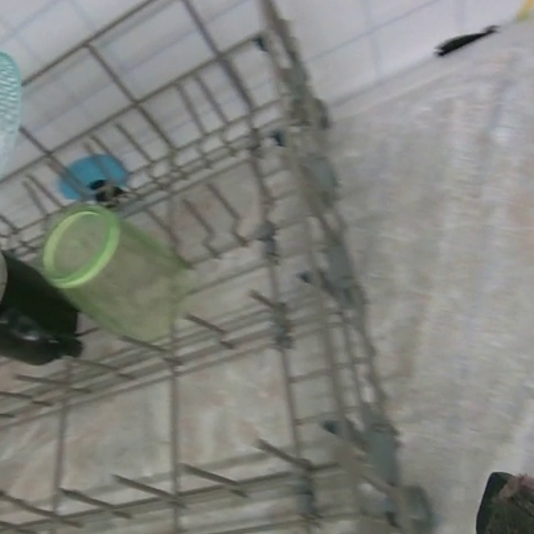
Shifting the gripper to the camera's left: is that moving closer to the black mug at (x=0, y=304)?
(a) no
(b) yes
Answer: b
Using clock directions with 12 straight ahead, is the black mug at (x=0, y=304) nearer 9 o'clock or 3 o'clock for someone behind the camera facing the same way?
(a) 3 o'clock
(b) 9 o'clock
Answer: b
